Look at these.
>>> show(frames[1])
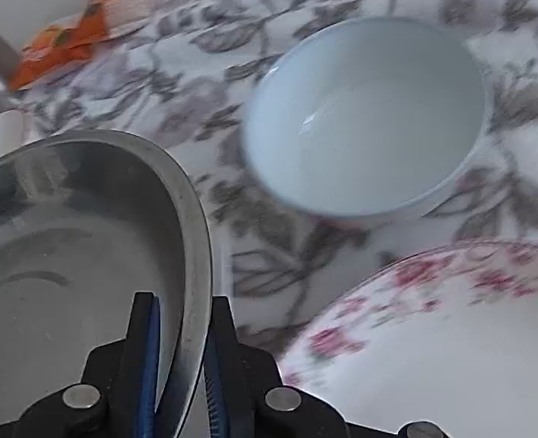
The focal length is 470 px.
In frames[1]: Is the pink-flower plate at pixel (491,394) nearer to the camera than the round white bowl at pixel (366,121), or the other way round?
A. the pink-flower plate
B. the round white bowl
A
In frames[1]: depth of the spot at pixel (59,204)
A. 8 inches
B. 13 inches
A
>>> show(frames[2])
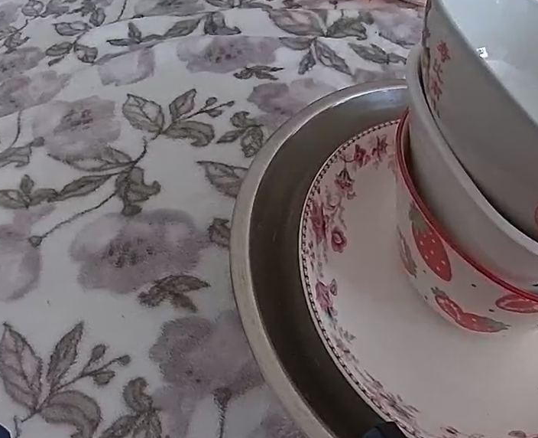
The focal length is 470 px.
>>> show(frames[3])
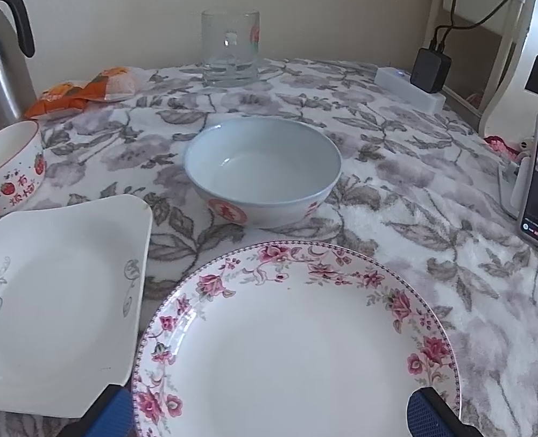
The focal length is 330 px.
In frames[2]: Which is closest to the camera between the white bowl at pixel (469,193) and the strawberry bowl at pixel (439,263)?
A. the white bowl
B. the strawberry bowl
A
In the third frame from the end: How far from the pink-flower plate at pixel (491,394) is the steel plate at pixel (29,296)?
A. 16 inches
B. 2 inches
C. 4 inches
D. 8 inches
D
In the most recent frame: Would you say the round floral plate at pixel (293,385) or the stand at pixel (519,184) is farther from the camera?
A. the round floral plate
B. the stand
B
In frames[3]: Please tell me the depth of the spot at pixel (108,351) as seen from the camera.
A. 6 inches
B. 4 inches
A
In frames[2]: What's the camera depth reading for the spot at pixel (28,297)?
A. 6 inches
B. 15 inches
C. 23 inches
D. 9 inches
D
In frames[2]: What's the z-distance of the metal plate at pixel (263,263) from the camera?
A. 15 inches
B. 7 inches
B
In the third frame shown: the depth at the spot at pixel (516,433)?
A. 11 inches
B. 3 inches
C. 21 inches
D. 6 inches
D
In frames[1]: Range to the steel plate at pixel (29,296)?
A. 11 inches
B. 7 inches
B
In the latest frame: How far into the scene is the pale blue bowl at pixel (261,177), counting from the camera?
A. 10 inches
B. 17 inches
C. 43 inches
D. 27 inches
A
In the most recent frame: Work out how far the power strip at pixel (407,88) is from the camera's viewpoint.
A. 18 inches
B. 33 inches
A
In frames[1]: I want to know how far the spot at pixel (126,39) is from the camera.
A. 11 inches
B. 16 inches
B
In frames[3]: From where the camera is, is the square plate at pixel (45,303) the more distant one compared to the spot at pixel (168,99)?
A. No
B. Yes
A
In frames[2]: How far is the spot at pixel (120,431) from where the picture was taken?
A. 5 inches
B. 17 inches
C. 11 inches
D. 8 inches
D
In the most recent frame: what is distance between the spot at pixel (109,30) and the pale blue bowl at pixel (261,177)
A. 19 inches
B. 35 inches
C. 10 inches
A
